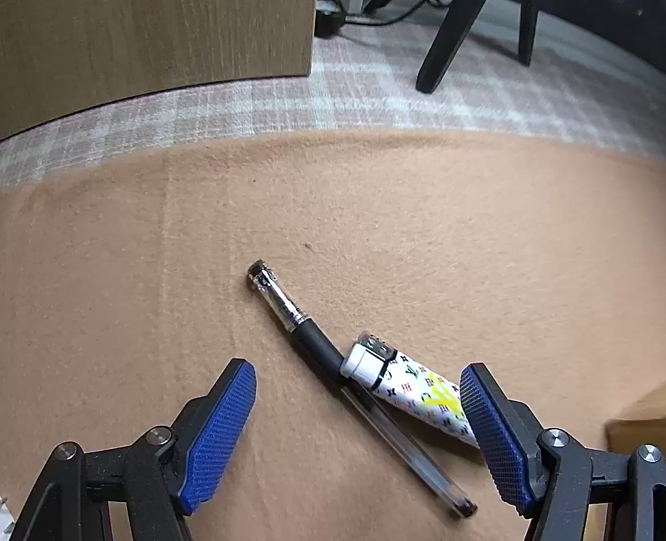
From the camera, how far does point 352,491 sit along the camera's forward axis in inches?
4.88

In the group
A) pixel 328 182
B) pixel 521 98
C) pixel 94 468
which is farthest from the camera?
pixel 521 98

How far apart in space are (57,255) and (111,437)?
0.096 metres

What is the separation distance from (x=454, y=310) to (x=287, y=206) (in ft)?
0.306

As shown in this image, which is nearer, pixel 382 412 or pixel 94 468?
pixel 94 468

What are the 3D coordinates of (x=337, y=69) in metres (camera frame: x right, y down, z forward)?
(0.001, -0.137, 0.213)

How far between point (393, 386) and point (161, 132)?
18.3 cm

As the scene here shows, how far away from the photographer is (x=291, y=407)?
0.441 feet

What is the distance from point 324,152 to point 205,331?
10.8cm

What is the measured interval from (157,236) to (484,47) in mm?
308

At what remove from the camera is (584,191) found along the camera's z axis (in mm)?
199

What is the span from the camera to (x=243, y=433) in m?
0.129

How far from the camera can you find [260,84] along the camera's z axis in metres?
0.200

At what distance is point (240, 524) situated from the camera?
11.4cm

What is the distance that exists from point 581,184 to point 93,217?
308mm

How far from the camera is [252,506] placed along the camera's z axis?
11.7 centimetres

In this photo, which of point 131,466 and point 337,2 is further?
point 337,2

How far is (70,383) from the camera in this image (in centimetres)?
12.4

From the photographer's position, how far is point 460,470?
130 millimetres

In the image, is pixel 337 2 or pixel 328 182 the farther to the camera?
pixel 337 2

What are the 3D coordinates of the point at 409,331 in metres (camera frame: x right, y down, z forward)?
(0.034, 0.027, 0.151)

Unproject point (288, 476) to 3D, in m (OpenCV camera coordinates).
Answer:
(-0.019, 0.083, 0.124)

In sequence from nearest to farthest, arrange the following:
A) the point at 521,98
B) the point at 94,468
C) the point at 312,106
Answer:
1. the point at 94,468
2. the point at 312,106
3. the point at 521,98
